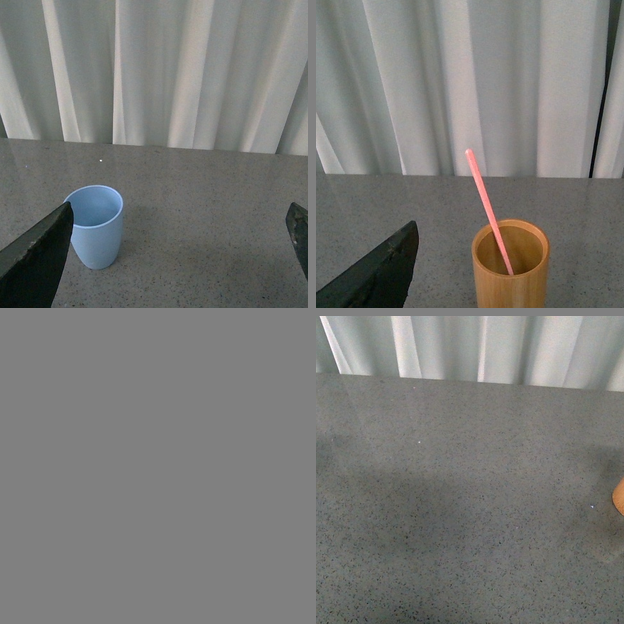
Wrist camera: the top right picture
- TCP lateral offset to the pink chopstick seen at x=486, y=206: left: 3.1 centimetres
- the pink chopstick seen at x=486, y=206 forward offset from fingertips along the gripper's pointing direction: 17.1 centimetres
